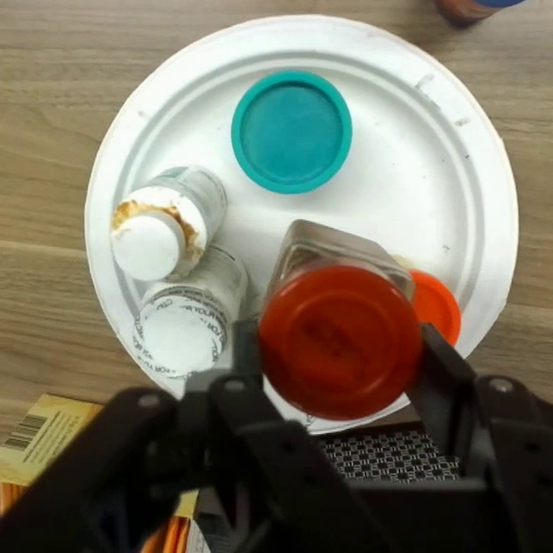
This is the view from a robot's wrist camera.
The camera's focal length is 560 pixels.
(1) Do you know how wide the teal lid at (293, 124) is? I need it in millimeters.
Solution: About 50 mm, judging by the image.
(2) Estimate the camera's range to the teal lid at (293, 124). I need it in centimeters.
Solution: Looks like 23.7 cm.
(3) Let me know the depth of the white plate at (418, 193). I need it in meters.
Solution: Its depth is about 0.290 m.
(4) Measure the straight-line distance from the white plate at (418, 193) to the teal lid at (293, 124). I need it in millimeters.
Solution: Somewhere around 91 mm.
